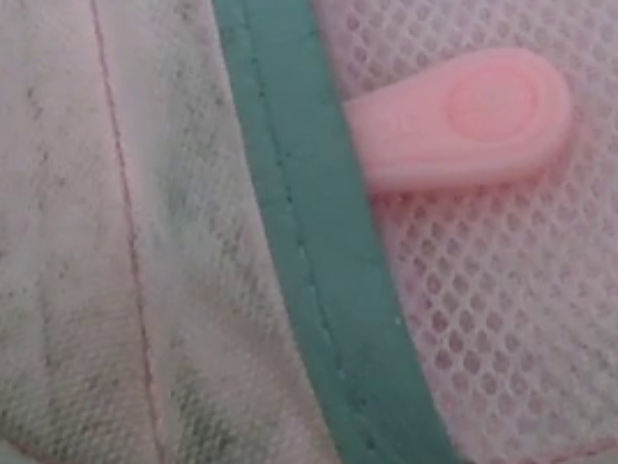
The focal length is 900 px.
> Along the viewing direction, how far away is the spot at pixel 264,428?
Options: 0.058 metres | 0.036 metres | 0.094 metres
0.094 metres
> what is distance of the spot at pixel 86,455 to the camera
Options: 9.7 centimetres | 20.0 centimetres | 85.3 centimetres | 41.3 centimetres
9.7 centimetres
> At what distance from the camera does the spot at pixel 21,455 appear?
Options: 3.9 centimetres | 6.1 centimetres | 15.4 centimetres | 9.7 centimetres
9.7 centimetres
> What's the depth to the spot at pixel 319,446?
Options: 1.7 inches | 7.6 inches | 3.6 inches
3.6 inches
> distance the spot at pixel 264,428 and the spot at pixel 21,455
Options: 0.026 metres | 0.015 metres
0.026 metres
